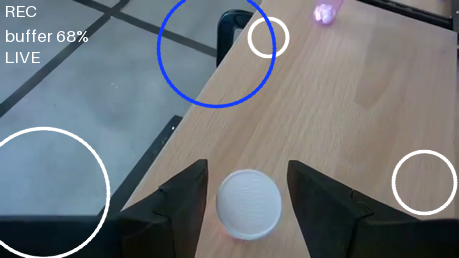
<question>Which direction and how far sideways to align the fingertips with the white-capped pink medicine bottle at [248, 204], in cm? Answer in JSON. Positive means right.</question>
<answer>{"right_cm": -0.3}</answer>
